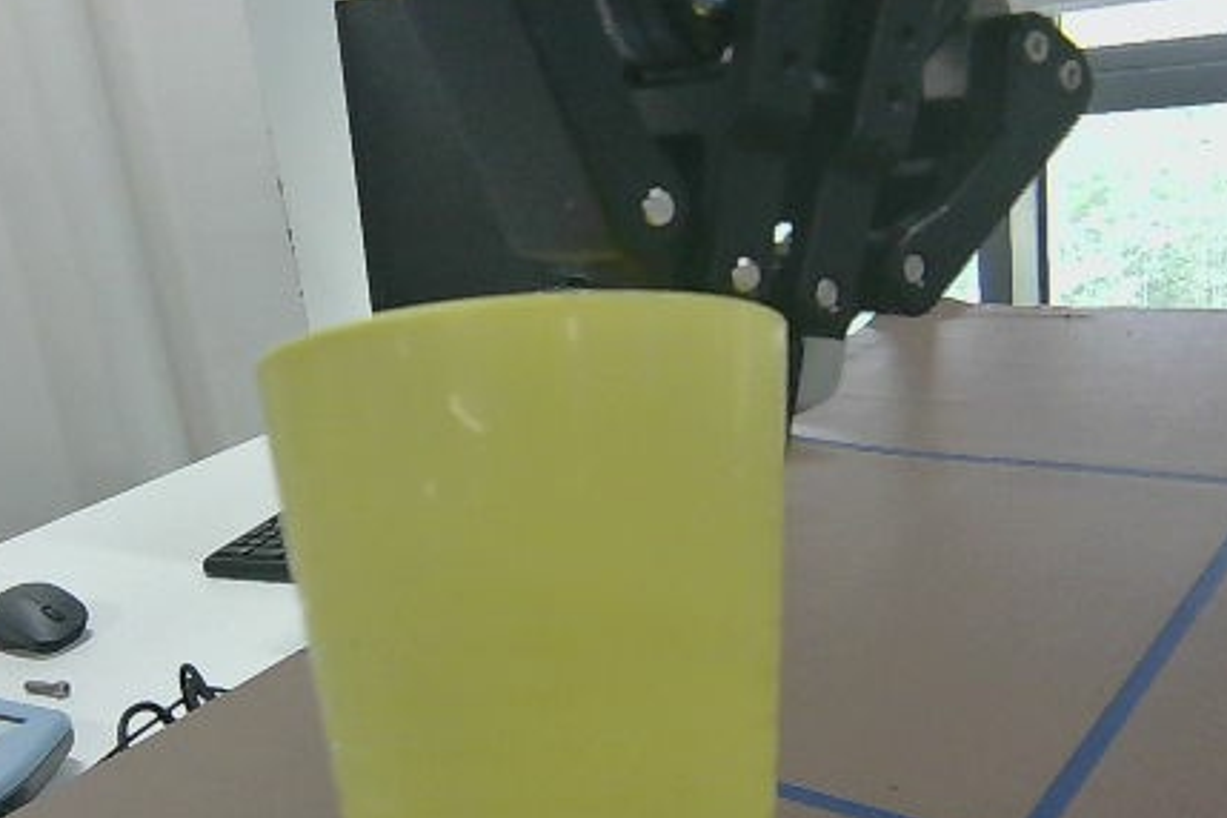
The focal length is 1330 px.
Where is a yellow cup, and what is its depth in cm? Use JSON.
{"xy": [530, 484], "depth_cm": 13.9}
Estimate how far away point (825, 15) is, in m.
0.192
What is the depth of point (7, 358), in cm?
264.3
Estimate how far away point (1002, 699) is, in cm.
58.7
